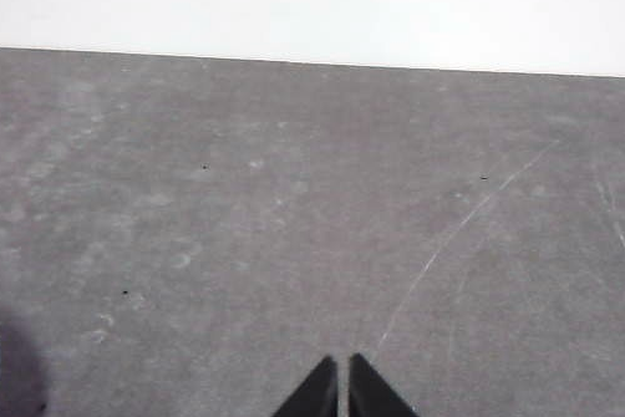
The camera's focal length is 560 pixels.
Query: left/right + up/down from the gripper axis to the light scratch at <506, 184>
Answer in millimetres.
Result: right: 131 mm, then down: 48 mm
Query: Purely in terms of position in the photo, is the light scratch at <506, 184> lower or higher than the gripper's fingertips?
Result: higher
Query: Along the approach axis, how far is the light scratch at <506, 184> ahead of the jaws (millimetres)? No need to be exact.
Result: approximately 326 mm
